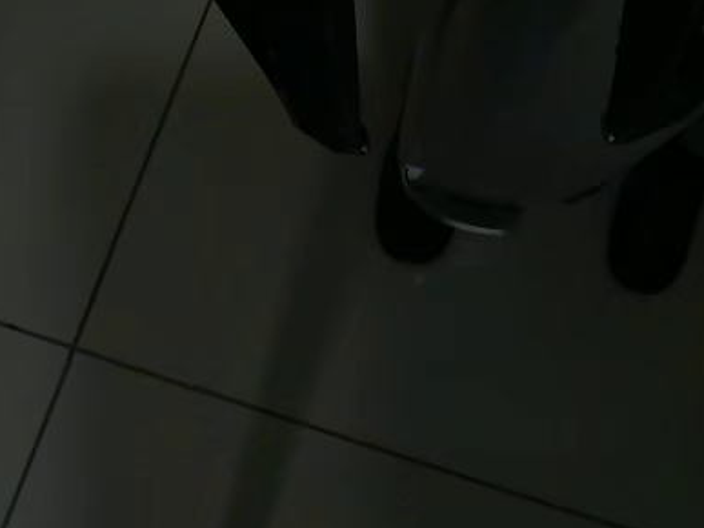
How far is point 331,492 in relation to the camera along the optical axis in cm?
65.4

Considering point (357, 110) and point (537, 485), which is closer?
point (357, 110)

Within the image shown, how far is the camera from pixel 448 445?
0.649 metres

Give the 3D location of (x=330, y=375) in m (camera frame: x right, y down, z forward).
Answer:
(-0.018, 0.099, 0.656)

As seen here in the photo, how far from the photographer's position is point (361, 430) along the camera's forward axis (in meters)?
0.654

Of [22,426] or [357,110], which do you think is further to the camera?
[22,426]

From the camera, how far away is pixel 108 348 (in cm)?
66.7

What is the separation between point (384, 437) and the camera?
2.140ft

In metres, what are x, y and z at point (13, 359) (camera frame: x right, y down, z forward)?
(-0.294, 0.083, 0.670)

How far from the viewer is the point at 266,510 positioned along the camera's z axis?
655mm

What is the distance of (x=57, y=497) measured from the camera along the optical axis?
2.173 feet

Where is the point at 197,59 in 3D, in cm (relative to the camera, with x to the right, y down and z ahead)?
(-14.1, -18.9, 67.6)

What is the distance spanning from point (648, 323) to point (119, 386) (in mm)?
474

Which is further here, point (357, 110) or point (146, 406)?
point (146, 406)

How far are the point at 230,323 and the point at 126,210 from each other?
0.453 ft

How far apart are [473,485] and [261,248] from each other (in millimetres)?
283

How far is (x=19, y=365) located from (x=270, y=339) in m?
0.219

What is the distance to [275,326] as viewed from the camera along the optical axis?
0.660 m

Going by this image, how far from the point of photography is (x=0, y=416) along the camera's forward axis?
2.192 ft

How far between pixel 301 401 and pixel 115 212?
0.237 meters

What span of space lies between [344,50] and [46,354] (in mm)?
648
